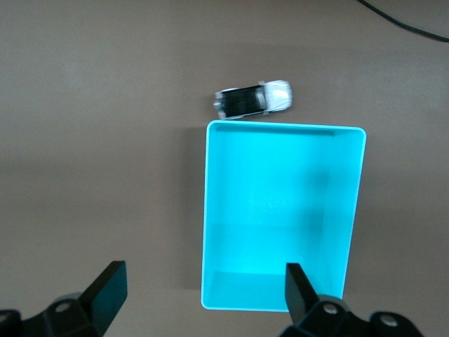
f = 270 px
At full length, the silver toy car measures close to 5 in.
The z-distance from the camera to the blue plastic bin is 20 in.
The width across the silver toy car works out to 2 in.
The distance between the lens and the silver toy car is 19 in.
